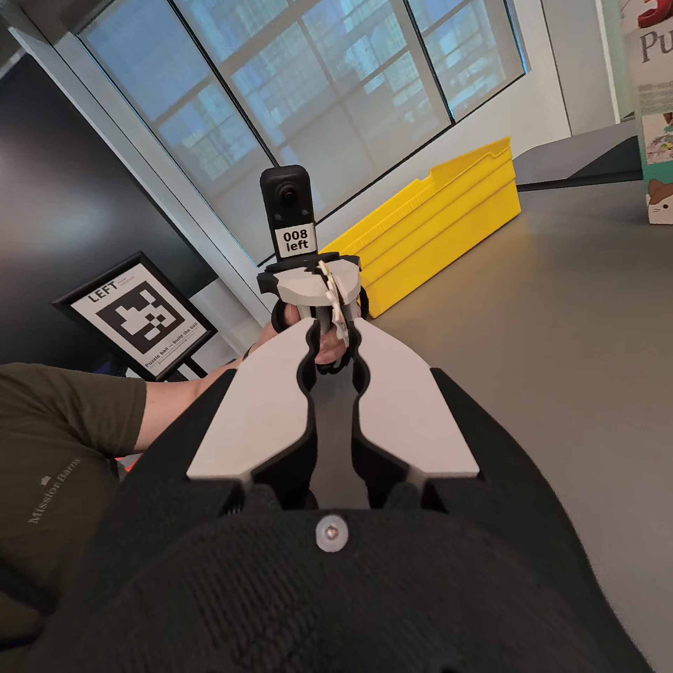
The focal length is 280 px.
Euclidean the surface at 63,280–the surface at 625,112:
413 centimeters
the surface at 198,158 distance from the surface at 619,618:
319 centimeters
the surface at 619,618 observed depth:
11 centimeters
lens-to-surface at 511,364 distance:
22 centimeters
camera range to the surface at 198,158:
248 centimeters
